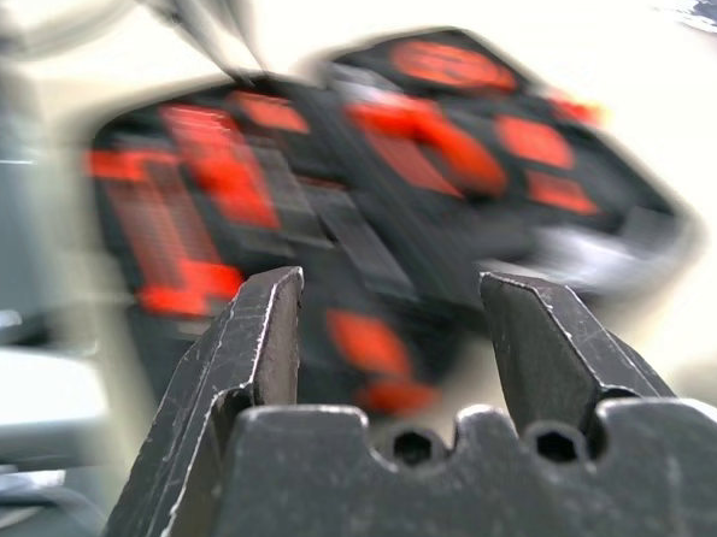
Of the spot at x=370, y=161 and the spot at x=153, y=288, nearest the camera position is the spot at x=153, y=288.
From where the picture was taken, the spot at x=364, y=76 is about 33.0 cm away.
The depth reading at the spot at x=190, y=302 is 22.0 cm.
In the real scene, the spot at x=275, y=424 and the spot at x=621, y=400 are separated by 4.5 cm, point to point.
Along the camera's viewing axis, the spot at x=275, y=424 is 6.0 cm out.
